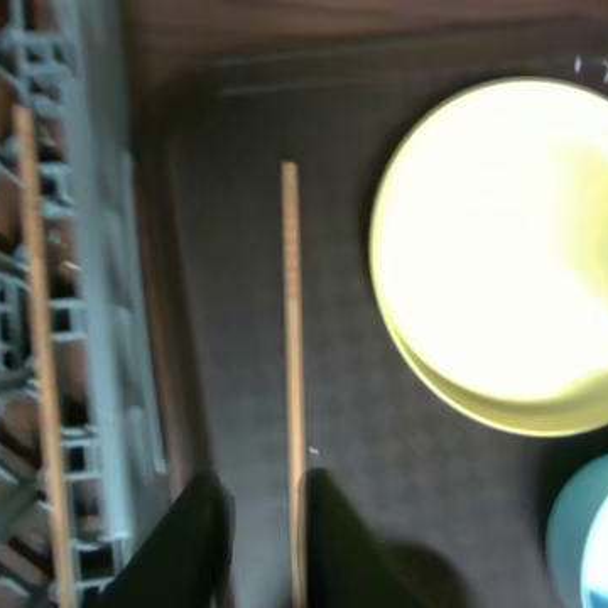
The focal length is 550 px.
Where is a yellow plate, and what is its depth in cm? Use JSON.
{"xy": [541, 267], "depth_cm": 29.9}
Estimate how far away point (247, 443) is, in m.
0.28
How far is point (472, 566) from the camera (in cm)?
28.9
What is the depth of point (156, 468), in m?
0.26
